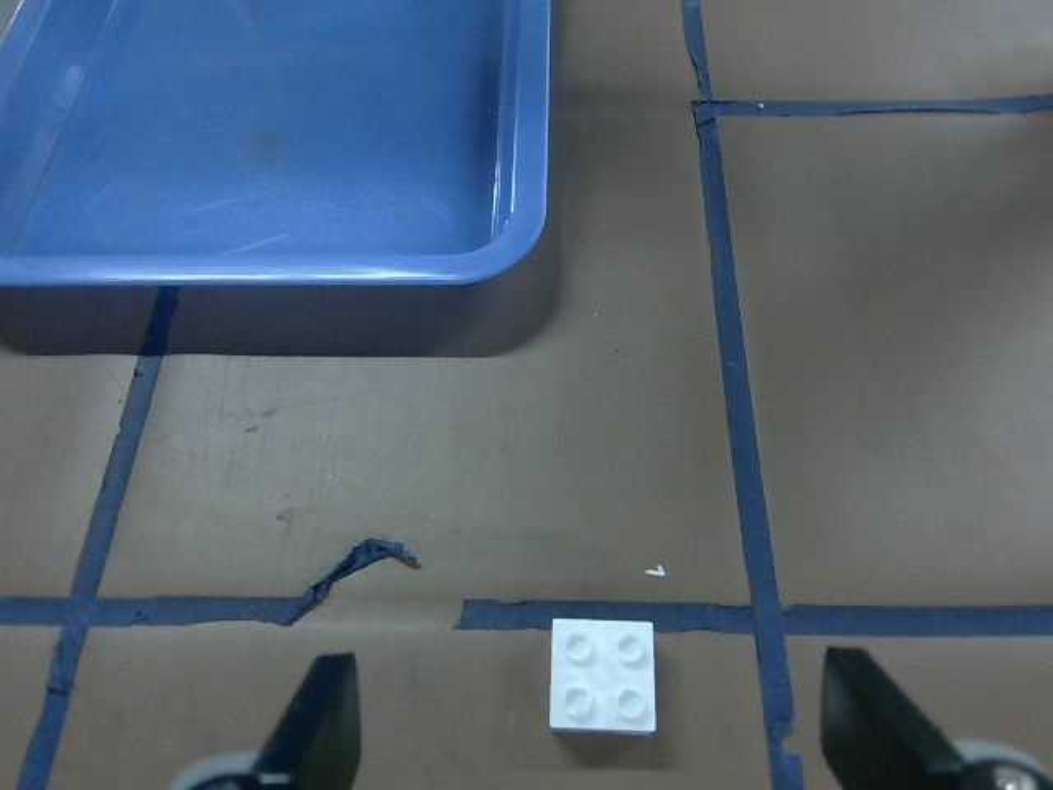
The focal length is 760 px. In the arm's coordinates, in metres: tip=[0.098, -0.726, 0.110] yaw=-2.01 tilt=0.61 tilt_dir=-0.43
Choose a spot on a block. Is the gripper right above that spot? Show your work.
Block: at (601, 692)
Where the gripper would land: (576, 719)
Error right in the image ≈ 0.007 m
Error up in the image ≈ 0.008 m
Image right, in the arm's axes = (cos(yaw), sin(yaw)) = (cos(-2.01), sin(-2.01)) = (-0.425, -0.905)
Image up, in the arm's axes = (-sin(yaw), cos(yaw)) = (0.905, -0.425)
Move = error right × image right + error up × image up = 0.007 × (-0.425, -0.905) + 0.008 × (0.905, -0.425) = (0.004, -0.010) m
New position = tip + move = (0.098, -0.726) + (0.004, -0.010) = (0.102, -0.736) m
Distance to move = √(0.004² + (-0.010)²) = 0.011 m
Lined up (within 0.02 m)? 0.011 < 0.02, so yes
